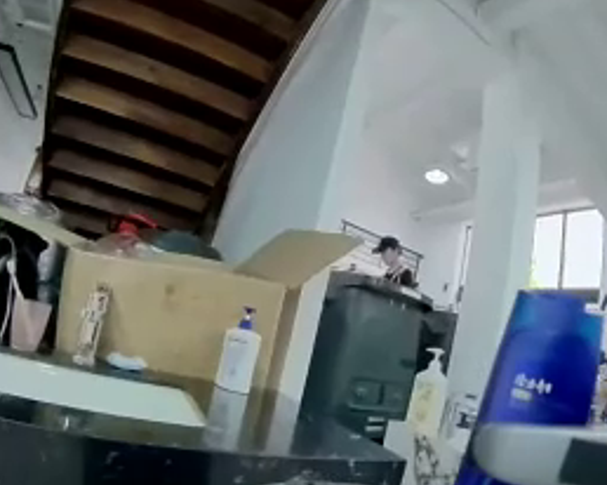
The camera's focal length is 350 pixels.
- distance camera to point (389, 314): 1.52 m.
- point (217, 45) distance from lens: 1.98 m.
- Euclidean distance point (222, 22) to point (217, 45): 0.14 m.
- distance from camera to point (222, 22): 1.89 m.
